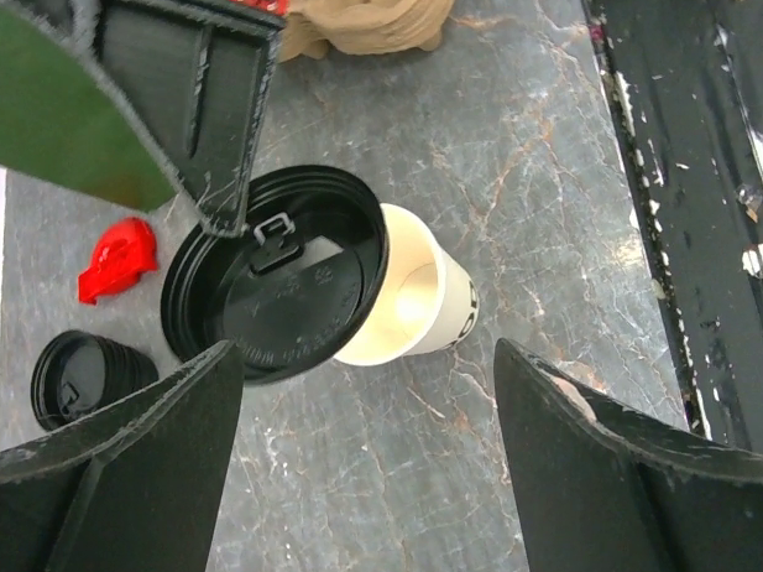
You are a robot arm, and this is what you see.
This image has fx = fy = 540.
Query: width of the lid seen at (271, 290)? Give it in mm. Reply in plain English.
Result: The lid seen at (271, 290) measures 90 millimetres across.
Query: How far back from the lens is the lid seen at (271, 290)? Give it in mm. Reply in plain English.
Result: The lid seen at (271, 290) has a depth from the camera of 207 millimetres.
